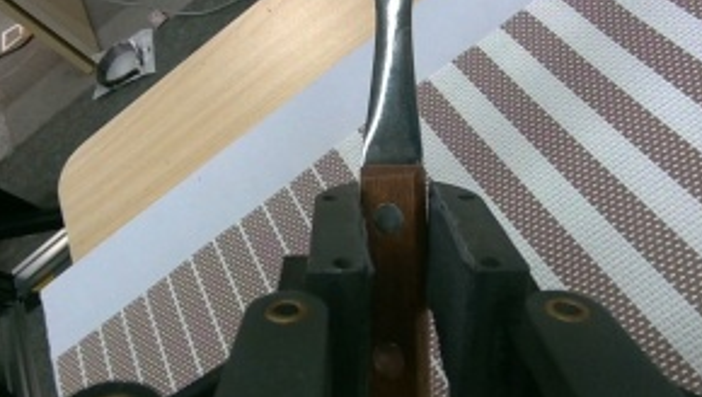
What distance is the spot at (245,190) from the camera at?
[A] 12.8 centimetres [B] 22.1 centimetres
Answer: B
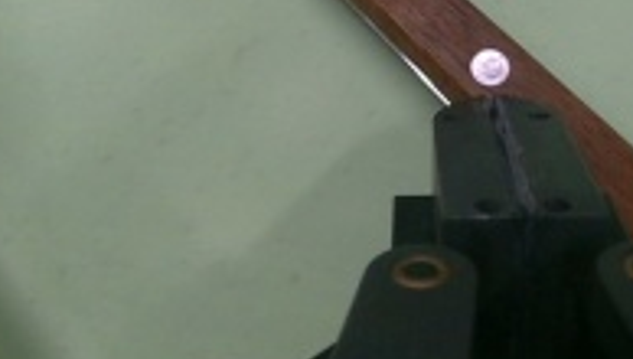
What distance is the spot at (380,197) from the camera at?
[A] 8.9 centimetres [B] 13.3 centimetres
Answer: B
